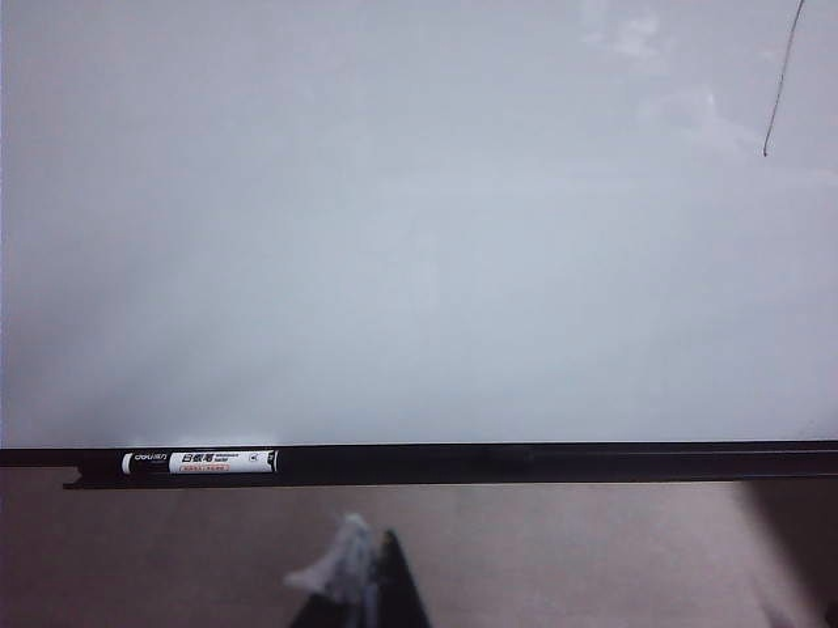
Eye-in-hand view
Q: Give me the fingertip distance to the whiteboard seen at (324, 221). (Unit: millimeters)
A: I estimate 306 mm.
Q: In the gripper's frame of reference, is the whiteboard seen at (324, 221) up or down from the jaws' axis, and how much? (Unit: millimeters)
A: You'd move 52 mm down.
